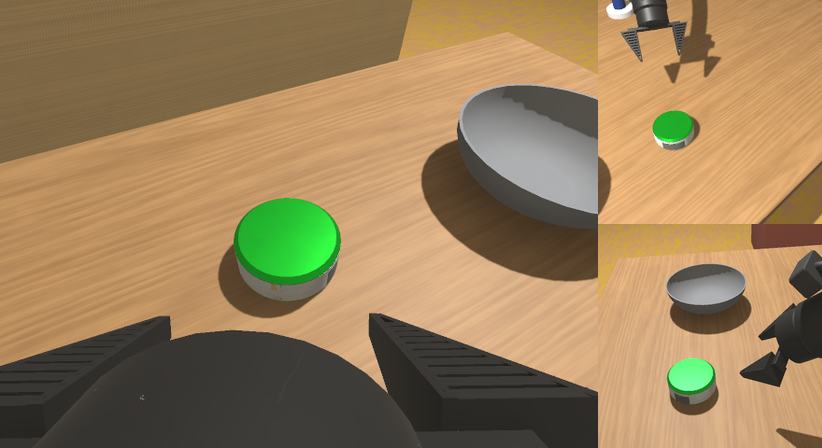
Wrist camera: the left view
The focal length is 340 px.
The can near [287, 248] closer than the bowl near [534, 150]? Answer in JSON.
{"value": true}

From the camera, how far is point [73, 287] (inches)? Answer in JSON.
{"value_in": 10.7}

Would you say point [347, 224] lies more than 20 inches from where the camera is? Answer in JSON.
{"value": false}

